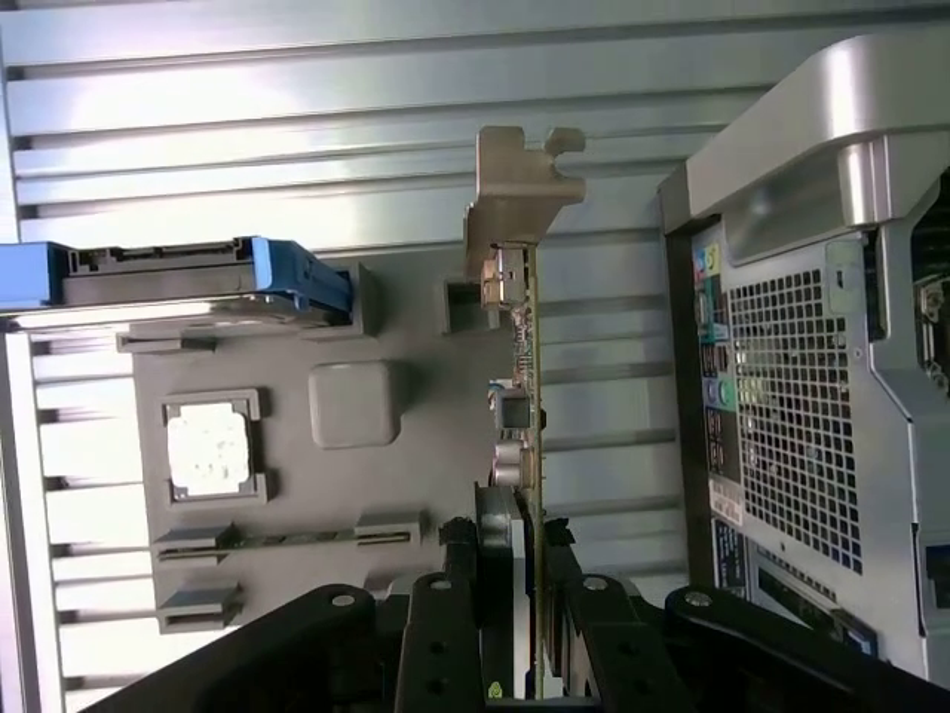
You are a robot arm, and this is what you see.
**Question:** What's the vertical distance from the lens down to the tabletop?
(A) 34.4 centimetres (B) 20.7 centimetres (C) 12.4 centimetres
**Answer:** A

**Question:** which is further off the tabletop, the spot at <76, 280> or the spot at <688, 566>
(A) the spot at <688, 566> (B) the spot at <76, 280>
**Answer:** B

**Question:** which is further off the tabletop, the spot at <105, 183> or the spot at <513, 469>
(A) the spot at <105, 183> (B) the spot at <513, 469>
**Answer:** B

